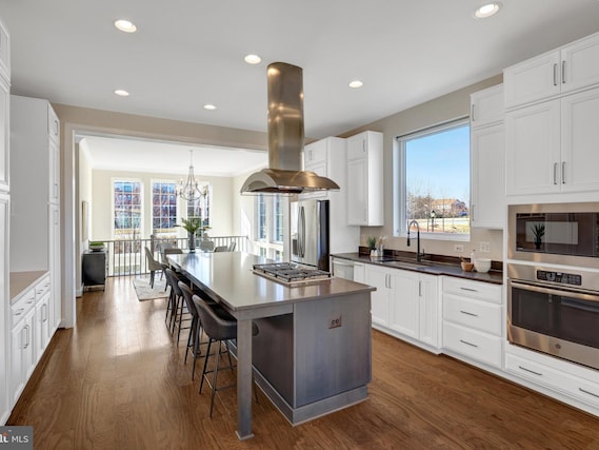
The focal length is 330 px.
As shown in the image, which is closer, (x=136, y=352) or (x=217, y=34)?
(x=217, y=34)

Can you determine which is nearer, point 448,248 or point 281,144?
point 281,144

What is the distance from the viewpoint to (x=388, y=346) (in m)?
3.70

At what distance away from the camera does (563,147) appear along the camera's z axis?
2483 millimetres

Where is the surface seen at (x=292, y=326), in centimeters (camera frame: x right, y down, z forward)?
(-5, 69, 227)

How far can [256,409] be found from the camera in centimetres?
245

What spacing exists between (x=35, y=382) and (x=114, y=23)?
303 centimetres

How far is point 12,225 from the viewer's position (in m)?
3.44

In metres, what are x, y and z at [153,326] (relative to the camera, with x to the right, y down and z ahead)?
(-1.95, 1.35, 4.39)

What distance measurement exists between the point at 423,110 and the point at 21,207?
4740 millimetres

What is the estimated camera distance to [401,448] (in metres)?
2.05

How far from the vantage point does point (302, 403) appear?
7.52 feet

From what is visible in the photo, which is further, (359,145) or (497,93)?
(359,145)

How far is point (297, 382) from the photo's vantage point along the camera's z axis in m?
2.27

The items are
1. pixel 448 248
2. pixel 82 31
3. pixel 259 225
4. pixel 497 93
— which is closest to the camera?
pixel 82 31

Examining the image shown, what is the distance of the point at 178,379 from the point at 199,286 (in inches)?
34.2

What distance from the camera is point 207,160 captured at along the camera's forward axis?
27.6 ft

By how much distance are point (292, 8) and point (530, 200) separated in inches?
92.8

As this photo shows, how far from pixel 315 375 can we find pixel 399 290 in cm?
181

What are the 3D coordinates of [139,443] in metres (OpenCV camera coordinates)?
(-1.00, 1.37, 2.07)

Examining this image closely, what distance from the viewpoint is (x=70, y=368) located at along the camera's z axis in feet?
10.2

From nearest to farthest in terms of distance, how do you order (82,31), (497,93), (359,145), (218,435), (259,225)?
(218,435)
(82,31)
(497,93)
(359,145)
(259,225)

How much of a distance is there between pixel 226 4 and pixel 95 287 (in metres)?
6.39
